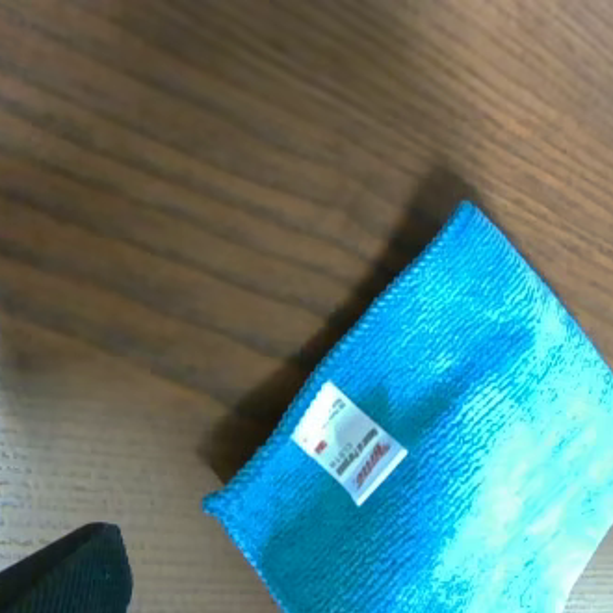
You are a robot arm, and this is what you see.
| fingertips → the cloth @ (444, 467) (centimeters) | 8 |
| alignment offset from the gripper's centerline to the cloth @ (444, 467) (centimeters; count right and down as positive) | (2, 4) |
